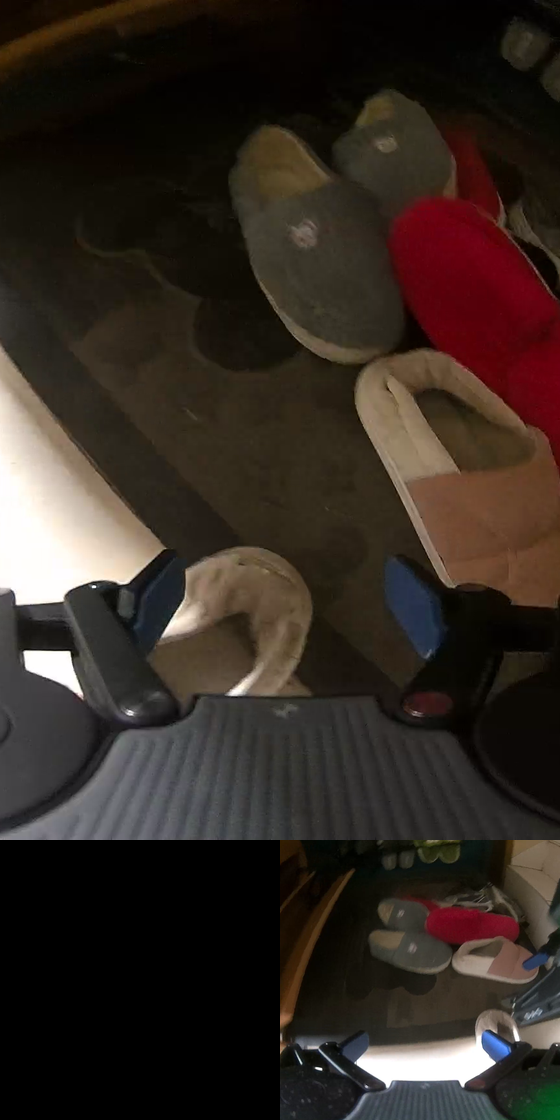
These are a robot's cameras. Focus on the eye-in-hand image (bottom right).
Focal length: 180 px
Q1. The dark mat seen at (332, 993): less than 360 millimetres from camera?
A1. No.

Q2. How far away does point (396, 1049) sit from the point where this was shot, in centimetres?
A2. From the lens, point (396, 1049) is about 39.6 centimetres away.

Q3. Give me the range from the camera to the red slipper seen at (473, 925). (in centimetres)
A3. The red slipper seen at (473, 925) has a depth from the camera of 43.6 centimetres.

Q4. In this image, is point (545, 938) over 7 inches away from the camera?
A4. Yes.

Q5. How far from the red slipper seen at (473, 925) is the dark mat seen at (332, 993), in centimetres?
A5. As the crow flies, the dark mat seen at (332, 993) to the red slipper seen at (473, 925) is 46.0 centimetres.

